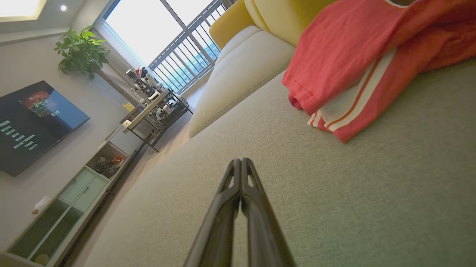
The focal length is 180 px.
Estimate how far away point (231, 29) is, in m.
2.542
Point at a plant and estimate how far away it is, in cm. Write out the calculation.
Position in the image: (81, 50)
Edge pixels: (63, 72), (95, 39)
Span in the image = √((95 − 63)² + (72 − 39)²) = 46 px
Actual span ≈ 72.7 cm
Distance = focal length × actual span / span in the image = 180 × 72.7 / 46 = 284.5 cm
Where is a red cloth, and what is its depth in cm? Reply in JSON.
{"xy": [359, 29], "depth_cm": 18.8}
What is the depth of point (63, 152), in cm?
216.9
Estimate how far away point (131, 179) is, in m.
2.262
